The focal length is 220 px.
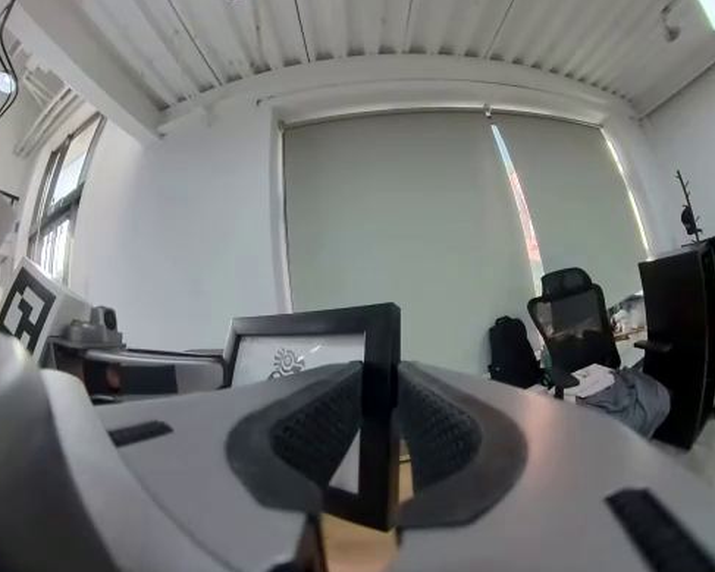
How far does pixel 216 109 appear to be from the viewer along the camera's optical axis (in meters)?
1.308

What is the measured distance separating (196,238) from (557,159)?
303.1cm

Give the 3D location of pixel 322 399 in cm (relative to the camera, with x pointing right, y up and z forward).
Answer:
(-1.4, -4.4, 8.3)

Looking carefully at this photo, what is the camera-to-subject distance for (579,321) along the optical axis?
0.996 metres

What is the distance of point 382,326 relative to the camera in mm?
118

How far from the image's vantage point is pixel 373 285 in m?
1.440

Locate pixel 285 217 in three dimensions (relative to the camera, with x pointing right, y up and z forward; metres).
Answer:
(-0.510, 0.467, 1.474)

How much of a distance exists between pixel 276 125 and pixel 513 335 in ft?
7.615

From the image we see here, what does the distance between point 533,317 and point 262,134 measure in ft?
7.208

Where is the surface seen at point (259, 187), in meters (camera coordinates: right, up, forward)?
(-0.640, 0.614, 1.276)

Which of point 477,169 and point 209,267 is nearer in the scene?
point 209,267

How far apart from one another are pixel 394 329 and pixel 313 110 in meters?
1.936

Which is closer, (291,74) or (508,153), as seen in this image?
(291,74)

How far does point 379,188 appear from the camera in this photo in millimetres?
1454

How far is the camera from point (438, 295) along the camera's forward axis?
142.7 cm

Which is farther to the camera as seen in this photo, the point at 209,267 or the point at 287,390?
the point at 209,267

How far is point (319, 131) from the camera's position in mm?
1484

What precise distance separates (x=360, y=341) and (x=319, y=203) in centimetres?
149.8

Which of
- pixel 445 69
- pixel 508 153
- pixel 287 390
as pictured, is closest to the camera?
pixel 287 390

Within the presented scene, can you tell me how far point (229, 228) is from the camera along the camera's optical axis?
4.187 ft

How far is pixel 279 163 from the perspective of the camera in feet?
4.776

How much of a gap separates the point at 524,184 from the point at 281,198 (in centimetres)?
191.7

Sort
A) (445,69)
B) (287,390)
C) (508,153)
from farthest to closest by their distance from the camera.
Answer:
1. (508,153)
2. (445,69)
3. (287,390)
